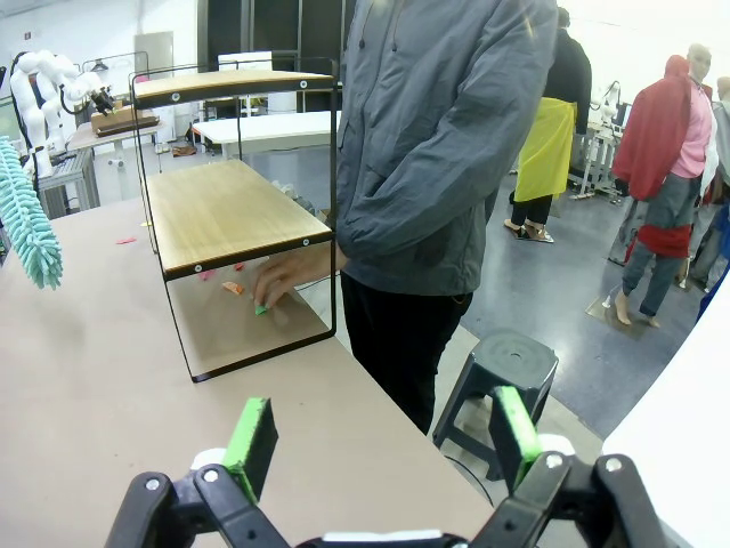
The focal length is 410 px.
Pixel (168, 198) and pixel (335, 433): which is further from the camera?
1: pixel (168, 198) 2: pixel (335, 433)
1

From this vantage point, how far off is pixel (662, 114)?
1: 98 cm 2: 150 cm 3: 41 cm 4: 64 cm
2

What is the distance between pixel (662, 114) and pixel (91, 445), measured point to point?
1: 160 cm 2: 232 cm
2

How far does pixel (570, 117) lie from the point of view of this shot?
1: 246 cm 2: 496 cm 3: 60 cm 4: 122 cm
1

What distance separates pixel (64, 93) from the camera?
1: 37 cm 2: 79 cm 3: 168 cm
3

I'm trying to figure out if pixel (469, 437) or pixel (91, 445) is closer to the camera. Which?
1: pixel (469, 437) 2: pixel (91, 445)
2

